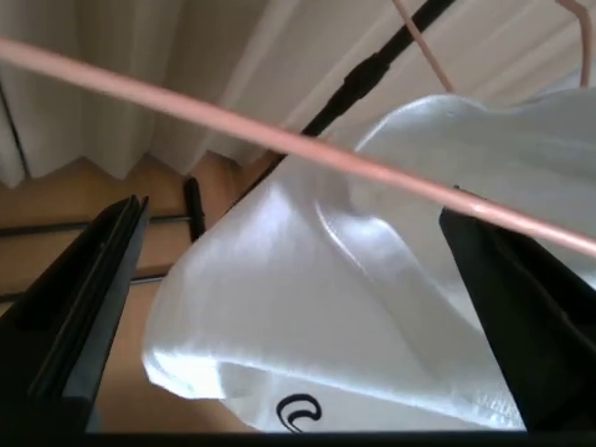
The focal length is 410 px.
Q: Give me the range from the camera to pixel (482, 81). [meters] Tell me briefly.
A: Along the camera's viewing axis, pixel (482, 81) is 1.171 m out.
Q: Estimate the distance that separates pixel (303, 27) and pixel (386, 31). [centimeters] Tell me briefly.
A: Measured in 3D, the distance from pixel (303, 27) to pixel (386, 31) is 16.9 cm.
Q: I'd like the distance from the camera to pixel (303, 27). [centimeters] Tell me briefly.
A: Along the camera's viewing axis, pixel (303, 27) is 82.5 cm out.
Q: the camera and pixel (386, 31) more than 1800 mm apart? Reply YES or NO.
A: NO.
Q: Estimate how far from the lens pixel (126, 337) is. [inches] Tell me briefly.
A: The distance between the lens and pixel (126, 337) is 40.0 in.
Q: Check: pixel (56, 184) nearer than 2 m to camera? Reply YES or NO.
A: YES.
